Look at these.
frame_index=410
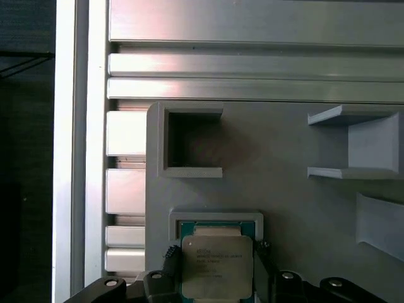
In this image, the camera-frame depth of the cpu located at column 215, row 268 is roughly 5.9in.
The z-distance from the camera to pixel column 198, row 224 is 6.1in.
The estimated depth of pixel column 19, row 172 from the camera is 39.5in.
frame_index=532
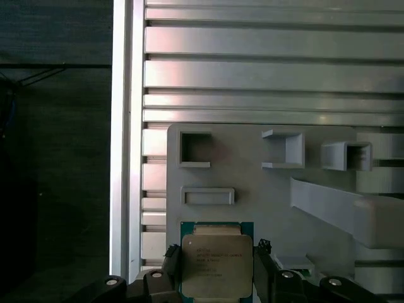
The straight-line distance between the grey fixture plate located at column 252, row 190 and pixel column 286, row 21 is 7.9in.
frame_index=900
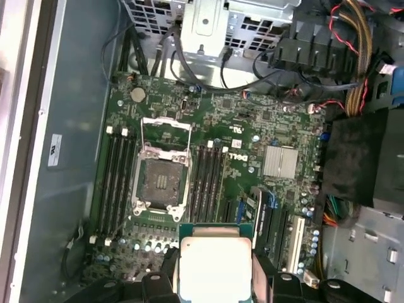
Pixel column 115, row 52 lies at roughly 13.7in from the camera.
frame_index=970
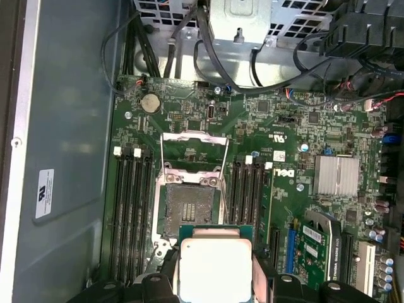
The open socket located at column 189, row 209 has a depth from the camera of 10.7in.
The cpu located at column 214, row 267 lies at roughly 5.8in from the camera.
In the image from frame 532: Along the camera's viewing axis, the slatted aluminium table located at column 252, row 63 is 11.4in out.
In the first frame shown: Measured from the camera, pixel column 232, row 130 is 6.5in away.
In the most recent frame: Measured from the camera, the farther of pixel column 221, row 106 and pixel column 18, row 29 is pixel column 221, row 106.
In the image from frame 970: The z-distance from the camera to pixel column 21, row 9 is 4.8in.
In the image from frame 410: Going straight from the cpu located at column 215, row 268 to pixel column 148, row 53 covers 5.9in.
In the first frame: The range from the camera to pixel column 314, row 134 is 6.5in.
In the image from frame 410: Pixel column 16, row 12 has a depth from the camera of 40.4in.
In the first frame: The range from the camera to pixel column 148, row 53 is 6.9in.
